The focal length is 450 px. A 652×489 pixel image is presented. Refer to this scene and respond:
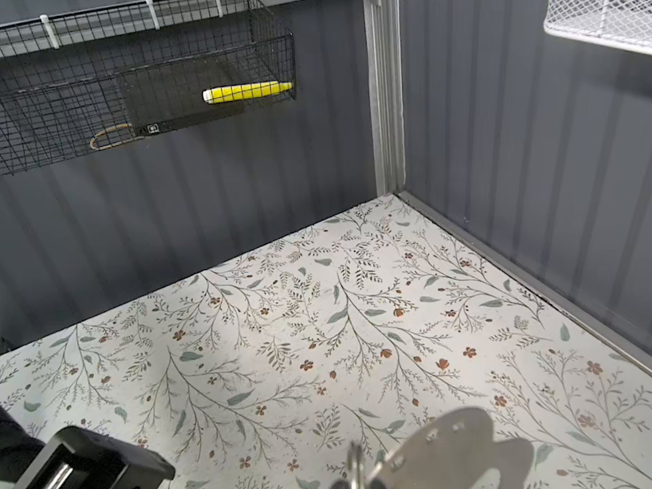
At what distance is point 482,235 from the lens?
2.555ft

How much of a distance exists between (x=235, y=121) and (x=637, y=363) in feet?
2.199

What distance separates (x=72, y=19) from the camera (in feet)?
1.960

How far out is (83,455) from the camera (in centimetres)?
16.4

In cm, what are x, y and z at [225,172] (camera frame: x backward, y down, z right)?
(-79.7, -11.6, -17.1)

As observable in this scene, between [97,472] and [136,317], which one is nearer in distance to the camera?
[97,472]

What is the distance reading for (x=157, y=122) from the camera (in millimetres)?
567

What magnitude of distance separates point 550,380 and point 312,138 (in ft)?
1.820

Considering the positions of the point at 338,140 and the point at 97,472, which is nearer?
the point at 97,472

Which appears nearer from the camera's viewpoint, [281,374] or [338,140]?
[281,374]

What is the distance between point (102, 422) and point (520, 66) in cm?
68.3

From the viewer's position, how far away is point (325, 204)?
36.32 inches

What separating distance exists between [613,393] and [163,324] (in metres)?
0.615

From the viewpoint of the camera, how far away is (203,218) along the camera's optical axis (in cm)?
81.8

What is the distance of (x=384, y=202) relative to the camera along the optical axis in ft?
2.908

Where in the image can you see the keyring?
[442,463]

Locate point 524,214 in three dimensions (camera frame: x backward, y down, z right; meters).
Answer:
(-0.664, -0.043, 0.305)

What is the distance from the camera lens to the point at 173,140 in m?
0.736
